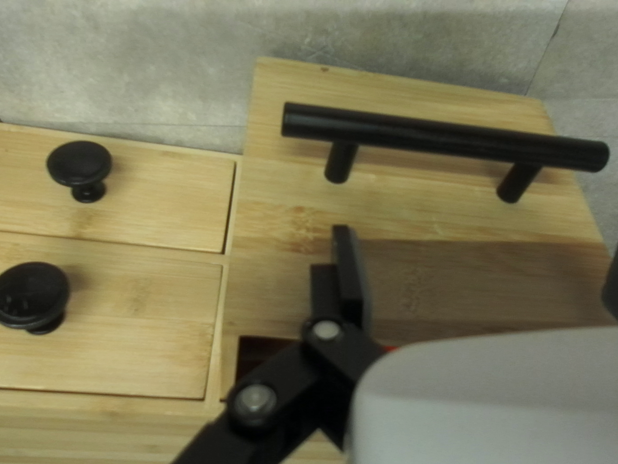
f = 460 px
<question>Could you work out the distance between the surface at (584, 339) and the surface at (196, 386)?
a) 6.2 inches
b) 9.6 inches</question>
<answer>a</answer>
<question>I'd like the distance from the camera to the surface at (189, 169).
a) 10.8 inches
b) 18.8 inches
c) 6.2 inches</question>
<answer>a</answer>
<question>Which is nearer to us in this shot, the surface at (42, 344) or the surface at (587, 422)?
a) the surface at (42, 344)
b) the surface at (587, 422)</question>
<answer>b</answer>
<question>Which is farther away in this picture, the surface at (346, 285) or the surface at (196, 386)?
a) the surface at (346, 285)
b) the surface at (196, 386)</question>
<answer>b</answer>
